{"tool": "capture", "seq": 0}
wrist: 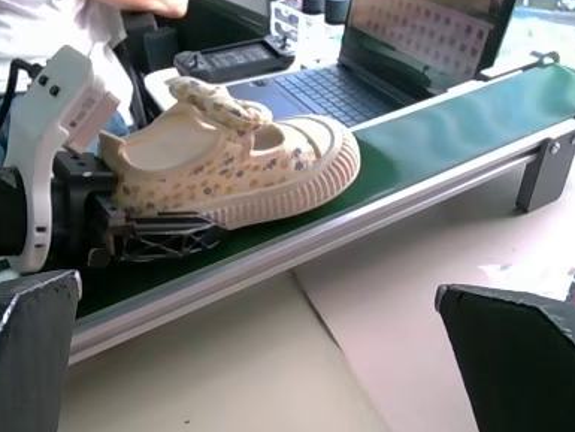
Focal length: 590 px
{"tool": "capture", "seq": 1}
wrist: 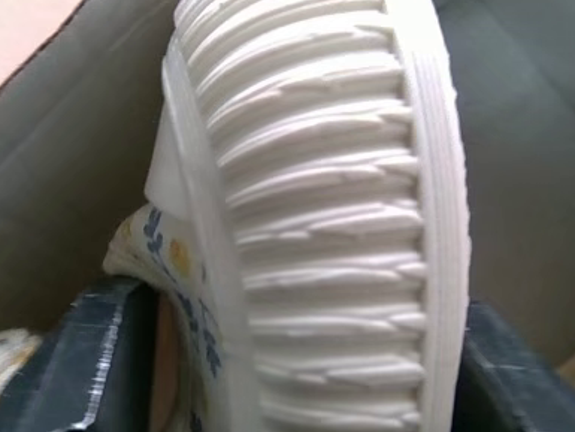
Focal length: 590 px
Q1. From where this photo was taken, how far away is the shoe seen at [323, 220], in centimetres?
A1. 5.9 cm

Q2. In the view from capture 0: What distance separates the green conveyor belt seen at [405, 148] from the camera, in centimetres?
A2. 43.0 cm

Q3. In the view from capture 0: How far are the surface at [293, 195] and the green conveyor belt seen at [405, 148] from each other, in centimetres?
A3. 11.2 cm

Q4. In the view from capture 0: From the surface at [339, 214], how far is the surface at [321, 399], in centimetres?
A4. 11.2 cm

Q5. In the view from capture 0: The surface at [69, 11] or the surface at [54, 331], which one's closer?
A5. The surface at [54, 331]

